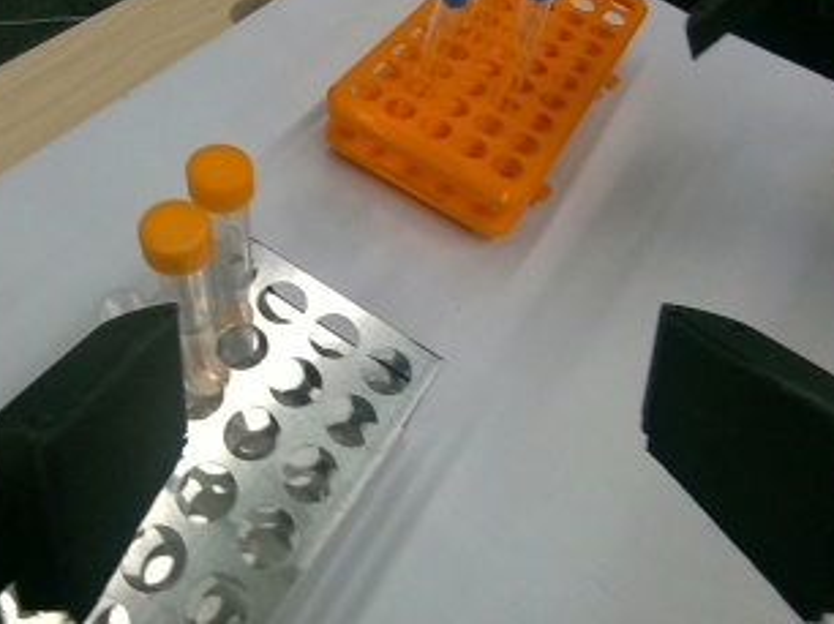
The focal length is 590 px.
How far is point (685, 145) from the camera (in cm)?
41.5
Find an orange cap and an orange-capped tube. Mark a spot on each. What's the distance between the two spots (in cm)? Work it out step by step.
Orange cap: pixel (219, 167), depth ~ 18.3 cm
Orange-capped tube: pixel (175, 232), depth ~ 17.0 cm
Gap across the image ~ 2.4 cm
Depth gap = 18.3 - 17.0 = 1.3 cm
Straight-line distance = sqrt(gap across the image**2 + depth gap**2) = sqrt(2.4**2 + 1.3**2) = 2.7 cm
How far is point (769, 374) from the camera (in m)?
0.07
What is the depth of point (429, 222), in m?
0.35
